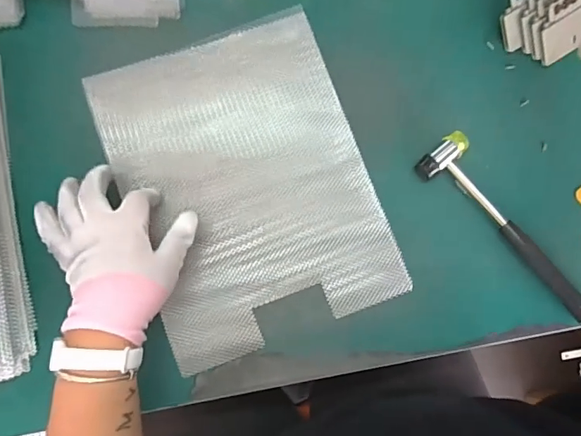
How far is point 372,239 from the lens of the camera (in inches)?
18.85

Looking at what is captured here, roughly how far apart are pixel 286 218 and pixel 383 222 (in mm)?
102

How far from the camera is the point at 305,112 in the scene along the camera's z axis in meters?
0.52

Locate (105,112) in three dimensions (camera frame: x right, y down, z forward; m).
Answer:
(-0.188, -0.107, 0.526)

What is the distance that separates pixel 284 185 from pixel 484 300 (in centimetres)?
25.1

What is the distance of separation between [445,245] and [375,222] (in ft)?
0.31

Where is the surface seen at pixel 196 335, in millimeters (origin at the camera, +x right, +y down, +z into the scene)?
(-92, 119, 471)

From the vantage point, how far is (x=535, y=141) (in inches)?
19.76

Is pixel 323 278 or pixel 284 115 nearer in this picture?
pixel 323 278

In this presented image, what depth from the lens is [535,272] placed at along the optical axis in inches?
17.60

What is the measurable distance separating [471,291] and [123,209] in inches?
14.33

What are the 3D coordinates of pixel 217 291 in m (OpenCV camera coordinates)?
(-0.072, 0.076, 0.481)

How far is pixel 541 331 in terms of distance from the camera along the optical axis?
0.43 metres

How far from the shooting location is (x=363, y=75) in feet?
1.84

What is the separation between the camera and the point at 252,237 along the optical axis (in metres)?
0.49

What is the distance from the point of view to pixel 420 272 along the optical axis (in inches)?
20.54

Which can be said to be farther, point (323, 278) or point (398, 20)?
point (398, 20)

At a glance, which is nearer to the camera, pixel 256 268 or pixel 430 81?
pixel 256 268

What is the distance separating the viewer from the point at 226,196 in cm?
50.7

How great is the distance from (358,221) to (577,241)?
235 millimetres

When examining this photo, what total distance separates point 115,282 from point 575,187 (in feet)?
1.58
